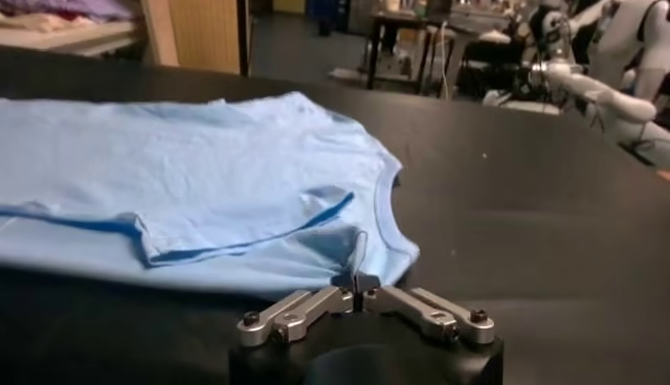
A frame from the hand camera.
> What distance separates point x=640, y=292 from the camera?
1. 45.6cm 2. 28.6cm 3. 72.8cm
2
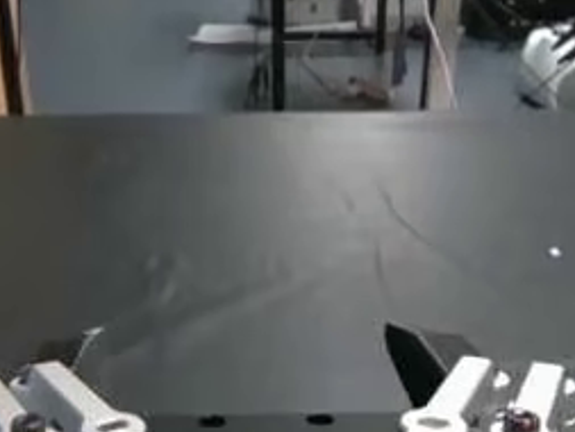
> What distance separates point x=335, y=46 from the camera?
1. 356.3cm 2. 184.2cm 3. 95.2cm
1
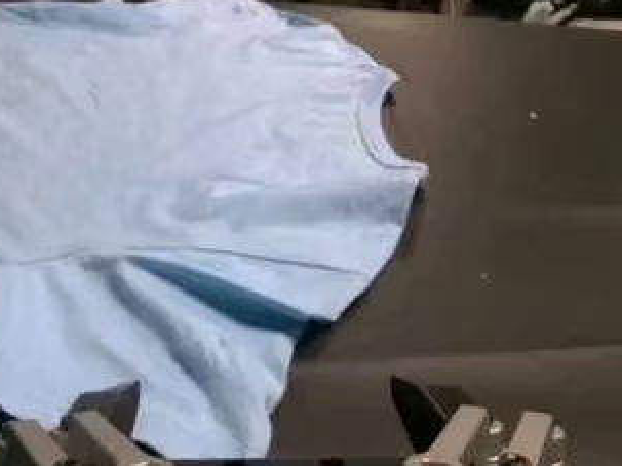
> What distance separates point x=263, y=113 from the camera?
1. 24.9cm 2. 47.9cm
2
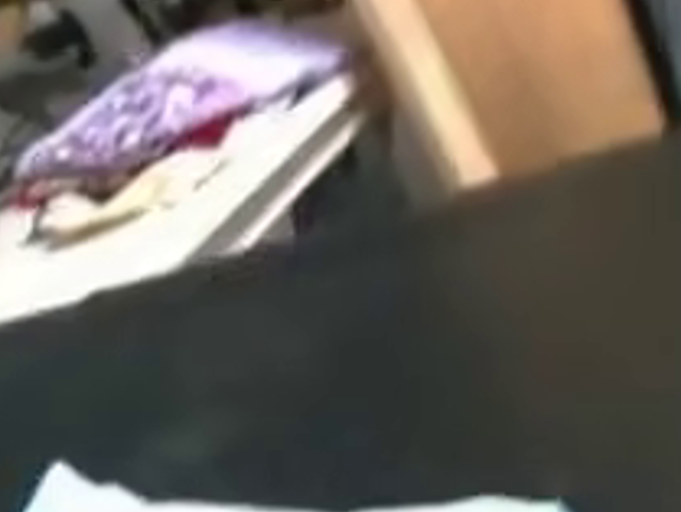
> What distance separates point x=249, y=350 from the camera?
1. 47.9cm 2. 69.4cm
2
